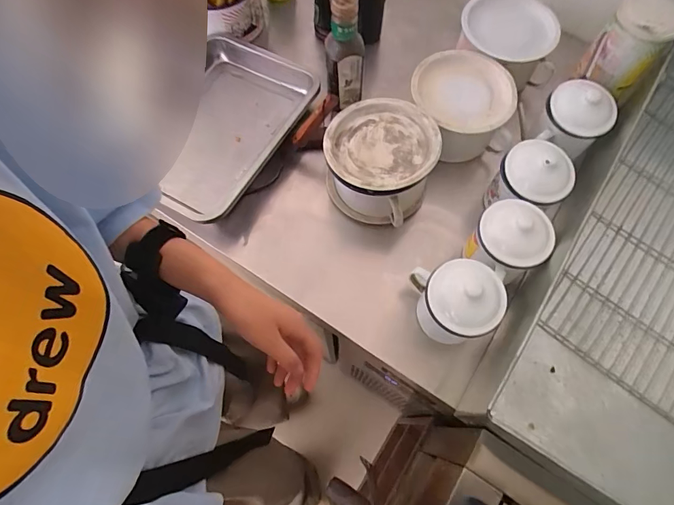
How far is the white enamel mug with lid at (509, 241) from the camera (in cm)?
61.2
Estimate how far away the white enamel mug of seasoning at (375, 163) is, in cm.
66.7
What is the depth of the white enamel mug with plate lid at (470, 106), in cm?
72.5
